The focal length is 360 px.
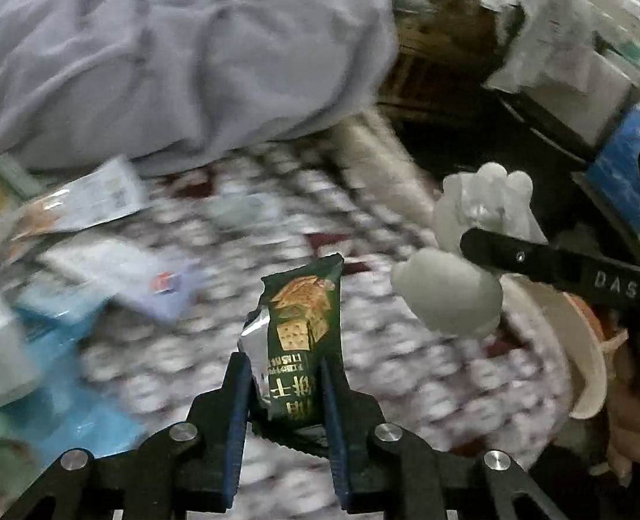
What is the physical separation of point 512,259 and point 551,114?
4.207 feet

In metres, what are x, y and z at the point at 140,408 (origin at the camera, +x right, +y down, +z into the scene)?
(-0.110, 0.091, 0.190)

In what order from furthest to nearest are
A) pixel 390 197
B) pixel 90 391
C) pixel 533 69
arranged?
1. pixel 533 69
2. pixel 390 197
3. pixel 90 391

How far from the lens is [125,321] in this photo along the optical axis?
22.7cm

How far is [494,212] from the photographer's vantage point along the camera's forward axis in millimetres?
181

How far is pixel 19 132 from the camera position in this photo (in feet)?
0.799

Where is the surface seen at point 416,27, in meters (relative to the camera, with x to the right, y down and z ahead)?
(0.333, -0.758, 0.980)

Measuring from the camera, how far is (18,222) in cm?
20.6

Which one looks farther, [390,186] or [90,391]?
[390,186]

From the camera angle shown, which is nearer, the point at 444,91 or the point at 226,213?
the point at 226,213

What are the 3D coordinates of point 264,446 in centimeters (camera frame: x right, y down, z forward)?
(-3.1, 10.9, 19.1)

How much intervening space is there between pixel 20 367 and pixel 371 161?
1.118 ft

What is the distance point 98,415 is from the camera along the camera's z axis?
162 mm

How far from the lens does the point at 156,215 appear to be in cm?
29.1

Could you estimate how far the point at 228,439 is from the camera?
0.076 m

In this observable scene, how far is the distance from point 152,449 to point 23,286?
22.1cm

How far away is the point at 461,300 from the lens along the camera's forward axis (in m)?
0.179

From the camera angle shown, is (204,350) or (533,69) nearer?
(204,350)

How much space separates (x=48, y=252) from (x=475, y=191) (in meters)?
0.292

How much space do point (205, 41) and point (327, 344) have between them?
0.301 meters

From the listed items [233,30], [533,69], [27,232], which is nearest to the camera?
[27,232]

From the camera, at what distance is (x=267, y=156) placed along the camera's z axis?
360 millimetres

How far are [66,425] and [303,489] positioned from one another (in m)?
0.141
